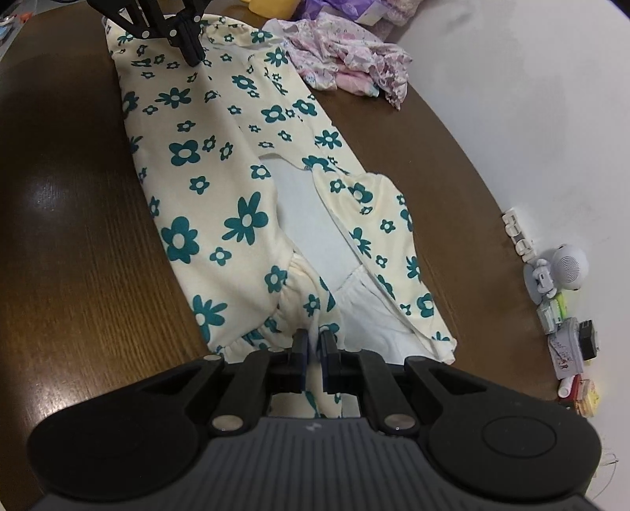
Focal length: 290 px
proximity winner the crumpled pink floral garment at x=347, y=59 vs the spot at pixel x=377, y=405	spot at pixel x=377, y=405
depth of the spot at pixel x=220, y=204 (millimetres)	191
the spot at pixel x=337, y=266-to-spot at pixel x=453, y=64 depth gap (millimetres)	231
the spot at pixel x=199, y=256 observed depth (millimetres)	180
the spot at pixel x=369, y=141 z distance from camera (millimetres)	357
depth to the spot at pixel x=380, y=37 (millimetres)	527
